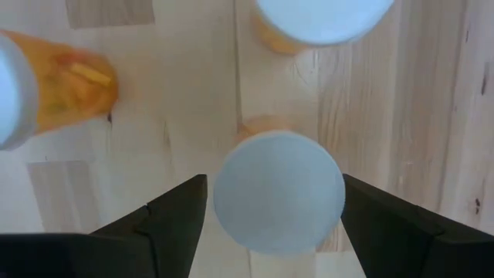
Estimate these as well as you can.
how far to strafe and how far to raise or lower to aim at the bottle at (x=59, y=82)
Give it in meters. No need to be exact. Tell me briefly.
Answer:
You'd go 0.09m to the left and 0.04m up.
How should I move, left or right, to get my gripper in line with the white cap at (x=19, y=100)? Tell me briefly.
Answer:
Left, no doubt.
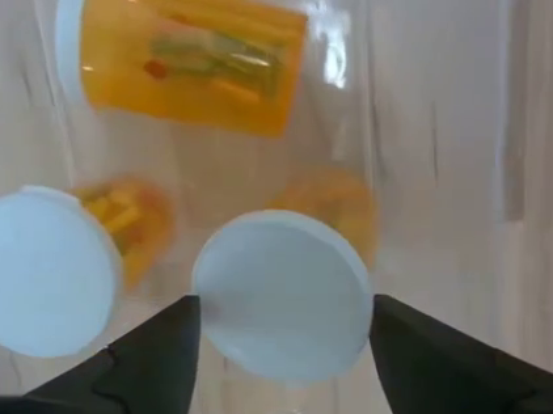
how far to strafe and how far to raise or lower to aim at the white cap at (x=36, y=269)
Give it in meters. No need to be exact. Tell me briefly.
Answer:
You'd go 0.06m to the left and 0.01m up.
